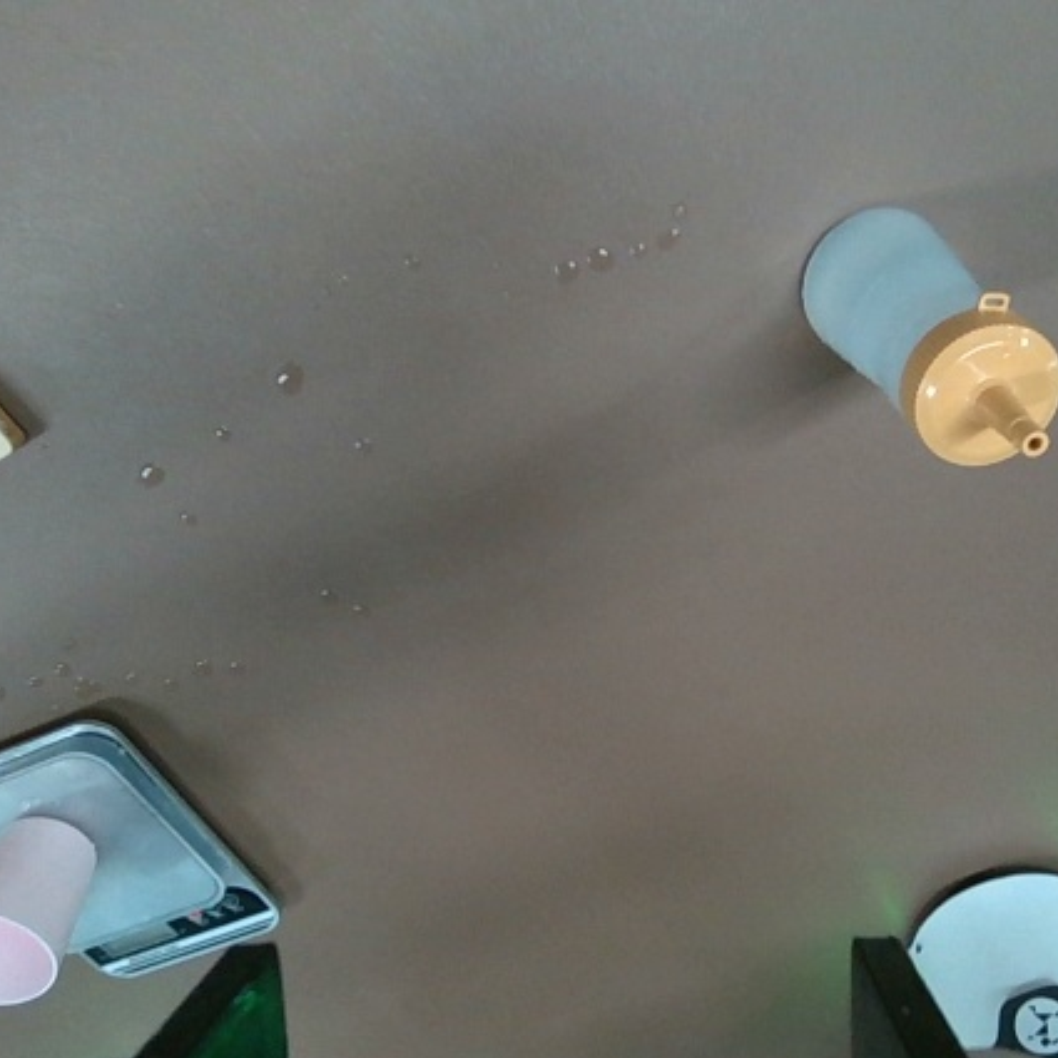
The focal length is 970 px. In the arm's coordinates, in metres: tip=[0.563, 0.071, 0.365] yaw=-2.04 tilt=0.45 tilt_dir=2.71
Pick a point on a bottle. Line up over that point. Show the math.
Bottle: pixel (927, 337)
Spot straight below the gripper: (587, 320)
Offset right in the picture ≈ 0.124 m
Offset up in the picture ≈ 0.032 m
Picture right, in the arm's axes = (cos(yaw), sin(yaw)) = (cos(-2.04), sin(-2.04)) = (-0.452, -0.892)
Picture up, in the arm's axes = (-sin(yaw), cos(yaw)) = (0.892, -0.452)
Move = offset right × picture right + offset up × picture up = 0.124 × (-0.452, -0.892) + 0.032 × (0.892, -0.452) = (-0.028, -0.125) m
Target = tip + move = (0.563, 0.071) + (-0.028, -0.125) = (0.535, -0.054) m
Distance to move = √((-0.028)² + (-0.125)²) = 0.128 m
Lined up before moving (within 0.02 m)? 0.128 ≥ 0.02, so no
